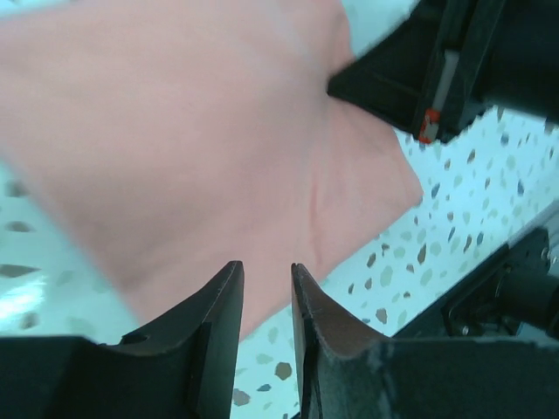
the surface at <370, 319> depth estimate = 13 inches
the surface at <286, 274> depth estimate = 11 inches
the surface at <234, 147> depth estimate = 9 inches
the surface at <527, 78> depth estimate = 6 inches
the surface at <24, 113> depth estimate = 7 inches
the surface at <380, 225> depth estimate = 12 inches
